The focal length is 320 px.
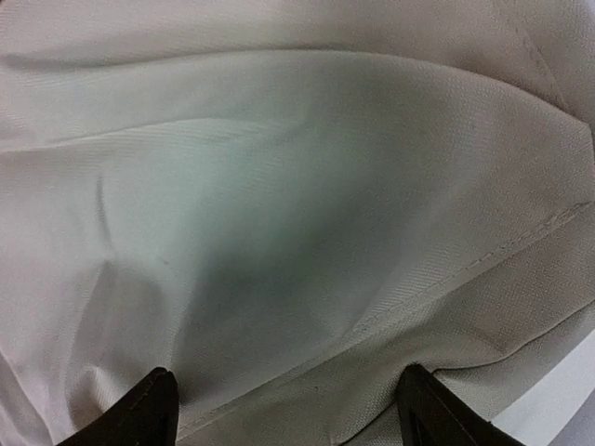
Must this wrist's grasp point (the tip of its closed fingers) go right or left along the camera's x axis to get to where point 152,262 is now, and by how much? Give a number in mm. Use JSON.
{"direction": "left", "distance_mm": 49}

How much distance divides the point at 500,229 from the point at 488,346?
0.040 metres

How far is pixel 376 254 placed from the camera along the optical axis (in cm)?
9.7

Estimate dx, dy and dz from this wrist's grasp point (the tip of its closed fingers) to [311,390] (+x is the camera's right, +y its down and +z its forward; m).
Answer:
(0.005, 0.004, 0.003)

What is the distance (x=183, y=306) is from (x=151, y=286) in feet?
0.044

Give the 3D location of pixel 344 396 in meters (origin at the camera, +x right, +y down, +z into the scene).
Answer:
(0.018, 0.057, 0.094)

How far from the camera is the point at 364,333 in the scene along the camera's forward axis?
95 mm

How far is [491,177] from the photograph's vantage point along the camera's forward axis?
0.299 feet

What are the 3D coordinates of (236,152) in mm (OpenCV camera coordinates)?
(-17, -22, 95)

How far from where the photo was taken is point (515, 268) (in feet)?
0.292

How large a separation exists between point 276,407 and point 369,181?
0.081 metres

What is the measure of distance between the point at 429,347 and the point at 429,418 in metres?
0.029

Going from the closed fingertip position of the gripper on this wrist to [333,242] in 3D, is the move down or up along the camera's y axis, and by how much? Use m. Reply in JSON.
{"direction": "up", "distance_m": 0.045}

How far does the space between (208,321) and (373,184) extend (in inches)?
2.72

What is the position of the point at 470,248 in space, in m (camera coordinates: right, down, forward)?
(0.058, 0.008, 0.091)

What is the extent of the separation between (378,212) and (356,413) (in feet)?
0.218

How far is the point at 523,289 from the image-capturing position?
0.088 meters

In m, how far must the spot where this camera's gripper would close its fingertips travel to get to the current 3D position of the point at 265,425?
0.022

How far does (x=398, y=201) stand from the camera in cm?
9.6

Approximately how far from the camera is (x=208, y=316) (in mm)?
100

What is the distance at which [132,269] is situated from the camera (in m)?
0.100

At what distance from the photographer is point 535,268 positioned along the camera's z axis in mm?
87
